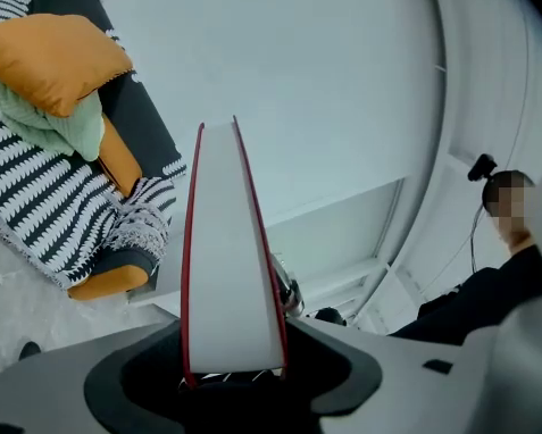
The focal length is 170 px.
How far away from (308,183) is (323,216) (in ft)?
1.735

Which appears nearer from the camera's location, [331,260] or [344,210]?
[344,210]

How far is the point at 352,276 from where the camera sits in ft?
8.237

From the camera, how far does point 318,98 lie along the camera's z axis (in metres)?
0.889

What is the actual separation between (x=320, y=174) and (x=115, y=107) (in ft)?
4.008

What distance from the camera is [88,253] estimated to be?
0.323 m

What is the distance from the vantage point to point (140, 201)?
557mm

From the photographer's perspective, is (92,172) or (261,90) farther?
(261,90)

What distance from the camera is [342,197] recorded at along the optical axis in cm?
139.6

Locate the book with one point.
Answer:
(230, 249)

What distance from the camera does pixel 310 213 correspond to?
1.554 meters

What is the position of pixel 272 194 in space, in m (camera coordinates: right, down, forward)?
(0.009, -0.151, 1.175)

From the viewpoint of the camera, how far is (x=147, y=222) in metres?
0.479

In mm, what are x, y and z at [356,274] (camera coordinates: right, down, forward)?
(1356, 854, 2524)

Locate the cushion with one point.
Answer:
(48,58)

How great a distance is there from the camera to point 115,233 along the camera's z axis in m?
0.415

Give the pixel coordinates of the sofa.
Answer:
(14, 192)

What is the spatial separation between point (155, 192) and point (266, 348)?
75.4 cm

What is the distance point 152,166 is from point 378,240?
2.750 meters

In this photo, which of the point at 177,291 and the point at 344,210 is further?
the point at 344,210
